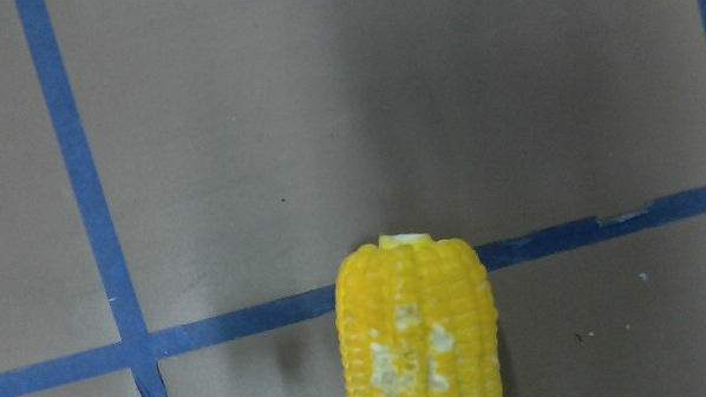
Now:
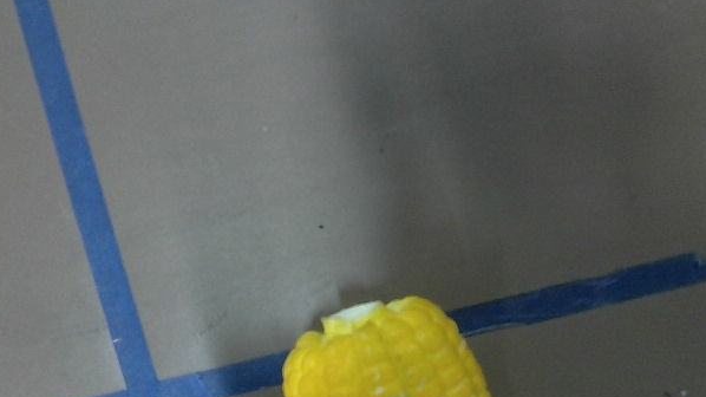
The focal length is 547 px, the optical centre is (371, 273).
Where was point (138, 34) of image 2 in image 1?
[125, 41]
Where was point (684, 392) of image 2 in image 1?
[591, 333]
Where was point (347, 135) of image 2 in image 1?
[303, 122]
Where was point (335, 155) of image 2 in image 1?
[294, 139]
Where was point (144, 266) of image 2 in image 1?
[134, 236]
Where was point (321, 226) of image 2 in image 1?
[283, 199]
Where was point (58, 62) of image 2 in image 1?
[57, 64]
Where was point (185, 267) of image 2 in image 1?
[169, 236]
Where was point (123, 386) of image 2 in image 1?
[118, 339]
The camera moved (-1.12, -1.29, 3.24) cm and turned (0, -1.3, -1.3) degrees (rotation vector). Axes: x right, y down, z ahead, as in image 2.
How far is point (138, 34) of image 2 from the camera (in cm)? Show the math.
In image 1: (125, 41)
Lens distortion: small
Without the rotation = (125, 41) rotated by (0, 1.3, 1.3) degrees = (145, 38)
Parallax in x = 145 - 138 = 7 px, too small to triangulate
Estimated depth ≈ 16.0 cm
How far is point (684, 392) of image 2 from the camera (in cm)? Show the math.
In image 1: (591, 333)
Lens distortion: small
Without the rotation = (591, 333) rotated by (0, 1.3, 1.3) degrees = (604, 339)
Parallax in x = 604 - 684 = -80 px
Pixels from centre = 604 - 371 = 233 px
Depth = (focal length · move right - pixels from centre · move ahead) / parallax = (547 · (-1.12) - 233 · 3.24) / (-80) = (-612.64 - 754.92) / (-80) = -1367.56 / (-80) = 17.1 cm
